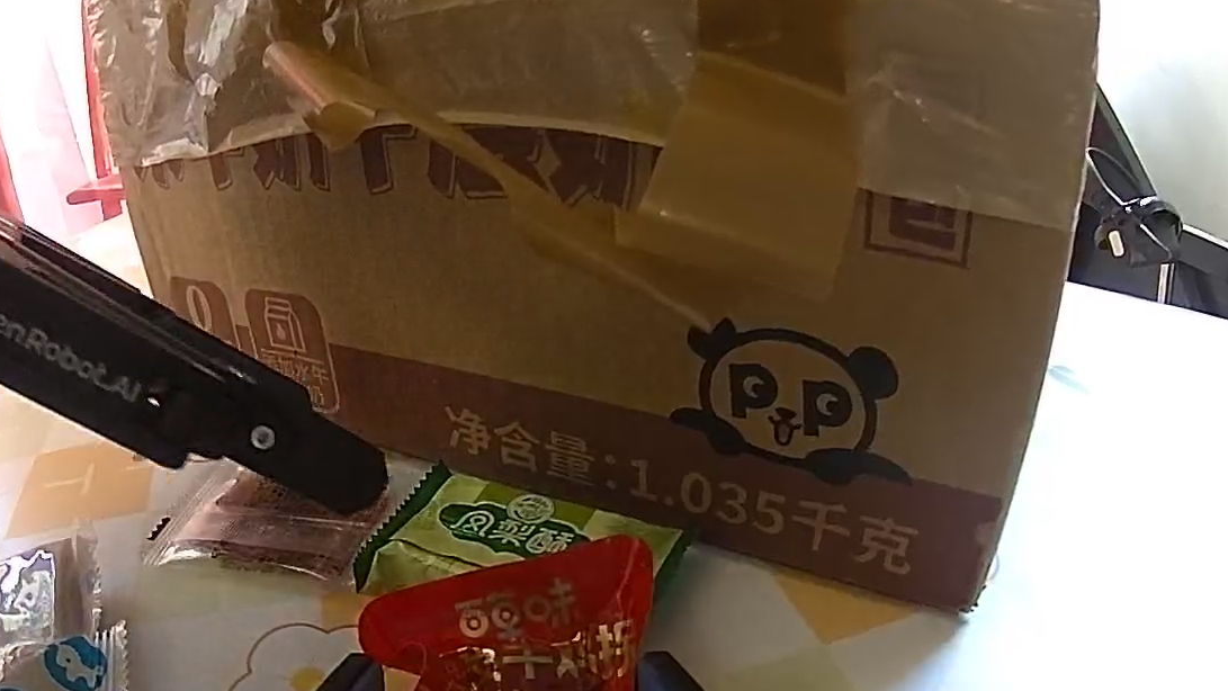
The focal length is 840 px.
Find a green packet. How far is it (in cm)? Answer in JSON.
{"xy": [462, 522], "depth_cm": 20.8}
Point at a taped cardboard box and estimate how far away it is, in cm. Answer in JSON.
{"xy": [749, 5], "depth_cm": 13.2}
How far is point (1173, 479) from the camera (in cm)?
21.0
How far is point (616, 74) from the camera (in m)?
0.153
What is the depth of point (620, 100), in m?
0.156
